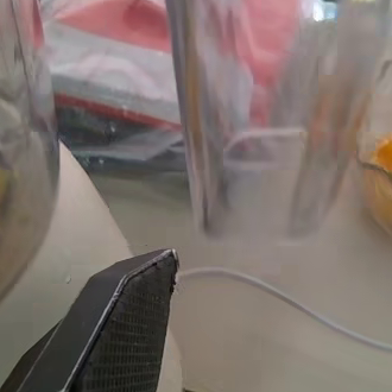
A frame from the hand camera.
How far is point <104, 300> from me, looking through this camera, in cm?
7.2
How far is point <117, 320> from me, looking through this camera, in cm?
6.9
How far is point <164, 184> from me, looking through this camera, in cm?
31.8
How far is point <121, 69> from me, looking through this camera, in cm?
30.4
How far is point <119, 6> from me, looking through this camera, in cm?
35.1
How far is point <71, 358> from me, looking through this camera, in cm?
6.1
